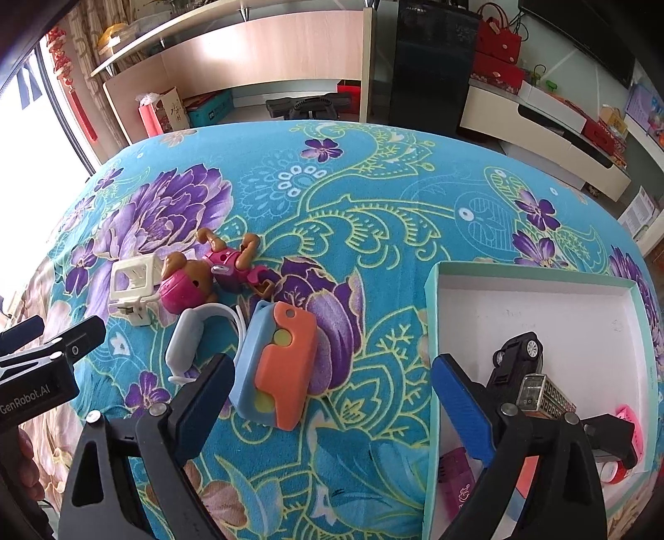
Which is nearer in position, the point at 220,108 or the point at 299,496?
the point at 299,496

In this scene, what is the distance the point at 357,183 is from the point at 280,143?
11.4 cm

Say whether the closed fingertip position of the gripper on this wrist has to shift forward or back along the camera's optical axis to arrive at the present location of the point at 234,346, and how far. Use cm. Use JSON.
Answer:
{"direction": "forward", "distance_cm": 2.7}

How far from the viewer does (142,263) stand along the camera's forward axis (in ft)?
0.510

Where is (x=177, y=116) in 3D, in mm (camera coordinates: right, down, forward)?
(-804, -886, 932)

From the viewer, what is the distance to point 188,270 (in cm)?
14.4

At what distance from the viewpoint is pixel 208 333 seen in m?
0.160

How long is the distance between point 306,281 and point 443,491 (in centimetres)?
16.5

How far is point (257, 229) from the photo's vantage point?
7.77 inches

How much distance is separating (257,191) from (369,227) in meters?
0.110

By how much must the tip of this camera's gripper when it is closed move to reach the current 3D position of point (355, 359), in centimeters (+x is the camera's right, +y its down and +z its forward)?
(1.4, 0.9, 2.2)

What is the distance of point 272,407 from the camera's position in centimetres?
11.9

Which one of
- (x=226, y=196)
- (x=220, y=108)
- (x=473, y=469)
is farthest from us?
(x=220, y=108)

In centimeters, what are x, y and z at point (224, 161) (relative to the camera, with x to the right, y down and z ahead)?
(-12.2, -14.2, 24.9)

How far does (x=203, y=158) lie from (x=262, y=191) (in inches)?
4.92

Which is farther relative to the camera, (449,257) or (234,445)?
(449,257)

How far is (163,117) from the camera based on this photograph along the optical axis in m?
0.851

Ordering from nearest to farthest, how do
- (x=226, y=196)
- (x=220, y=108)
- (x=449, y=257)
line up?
(x=449, y=257) → (x=226, y=196) → (x=220, y=108)

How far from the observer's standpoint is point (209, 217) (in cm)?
20.9

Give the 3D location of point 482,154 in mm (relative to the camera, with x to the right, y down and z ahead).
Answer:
(188, -163, 245)

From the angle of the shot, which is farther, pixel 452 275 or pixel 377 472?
pixel 452 275

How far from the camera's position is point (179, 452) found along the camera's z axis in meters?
0.054

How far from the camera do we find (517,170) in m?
0.233

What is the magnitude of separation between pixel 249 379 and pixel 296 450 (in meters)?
0.052

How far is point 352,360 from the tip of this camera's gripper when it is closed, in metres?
0.027

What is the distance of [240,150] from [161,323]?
0.701ft

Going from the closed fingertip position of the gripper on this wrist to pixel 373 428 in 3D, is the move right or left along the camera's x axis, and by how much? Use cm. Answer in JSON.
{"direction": "right", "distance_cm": 2.3}
